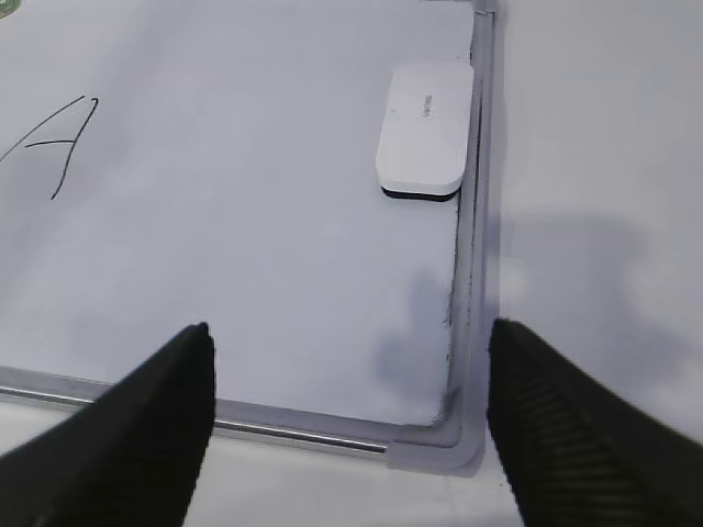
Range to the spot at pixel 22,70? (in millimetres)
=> 499 mm.
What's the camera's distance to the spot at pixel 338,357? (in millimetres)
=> 311 mm.
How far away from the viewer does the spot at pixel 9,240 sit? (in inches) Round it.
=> 15 in.
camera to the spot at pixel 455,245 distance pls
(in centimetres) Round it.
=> 35 cm.
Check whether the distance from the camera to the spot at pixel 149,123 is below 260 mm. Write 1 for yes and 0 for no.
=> 0
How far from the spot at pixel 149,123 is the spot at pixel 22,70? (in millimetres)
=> 160 mm.
